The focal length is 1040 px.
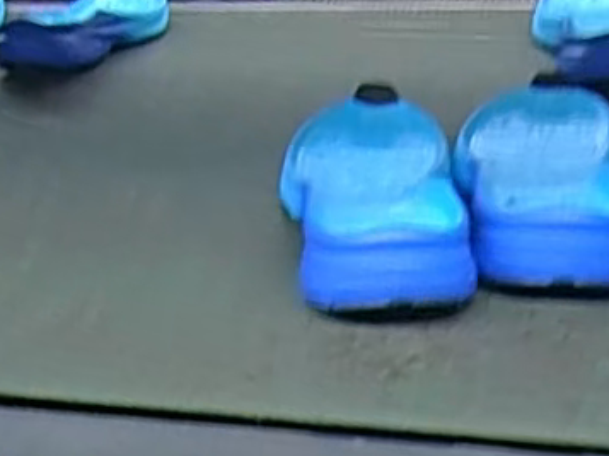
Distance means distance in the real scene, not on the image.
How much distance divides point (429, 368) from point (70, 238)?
0.239 metres

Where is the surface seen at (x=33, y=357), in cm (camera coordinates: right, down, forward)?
(-12.2, 5.8, 45.5)

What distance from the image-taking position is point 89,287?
521 millimetres

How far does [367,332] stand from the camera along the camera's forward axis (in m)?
0.466

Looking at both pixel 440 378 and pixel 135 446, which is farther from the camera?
pixel 440 378

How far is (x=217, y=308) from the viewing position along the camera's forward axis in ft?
1.626

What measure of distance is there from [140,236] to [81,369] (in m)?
0.145

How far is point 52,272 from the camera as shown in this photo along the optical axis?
0.541 meters

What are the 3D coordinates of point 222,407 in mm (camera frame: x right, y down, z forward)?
(-33, 73, 415)

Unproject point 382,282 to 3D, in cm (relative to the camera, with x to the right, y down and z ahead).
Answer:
(3.4, 2.4, 45.0)

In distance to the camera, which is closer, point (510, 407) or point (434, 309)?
point (510, 407)

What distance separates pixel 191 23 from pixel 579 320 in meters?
0.641

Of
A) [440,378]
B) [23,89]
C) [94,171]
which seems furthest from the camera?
[23,89]

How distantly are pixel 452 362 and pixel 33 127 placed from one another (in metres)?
0.428

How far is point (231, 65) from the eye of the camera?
0.887 metres

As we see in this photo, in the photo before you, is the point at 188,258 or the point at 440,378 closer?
the point at 440,378

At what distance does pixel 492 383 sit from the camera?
1.396ft

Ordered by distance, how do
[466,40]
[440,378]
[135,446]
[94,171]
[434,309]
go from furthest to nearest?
[466,40], [94,171], [434,309], [440,378], [135,446]

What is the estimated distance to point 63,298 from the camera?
0.511 meters

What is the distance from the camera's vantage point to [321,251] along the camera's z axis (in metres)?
0.470

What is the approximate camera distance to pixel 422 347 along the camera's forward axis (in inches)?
17.85

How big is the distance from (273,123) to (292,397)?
0.359 meters

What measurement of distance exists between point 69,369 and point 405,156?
0.261m
